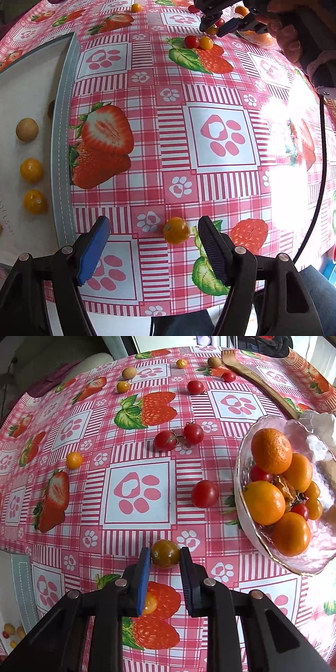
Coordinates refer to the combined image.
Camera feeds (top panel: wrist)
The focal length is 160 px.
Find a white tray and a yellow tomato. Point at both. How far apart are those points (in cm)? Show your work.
White tray: at (60, 128), depth ~ 12.0 cm
Yellow tomato: at (176, 230), depth ~ 11.4 cm
Difference in the image plane ~ 13.0 cm
Depth difference = 12.0 - 11.4 = 0.6 cm
Total distance = sqrt(difference in the image plane**2 + depth difference**2) = sqrt(13.0**2 + 0.6**2) = 13.0 cm
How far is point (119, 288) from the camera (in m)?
0.121
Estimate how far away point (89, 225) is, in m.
0.132
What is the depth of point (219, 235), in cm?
8.3
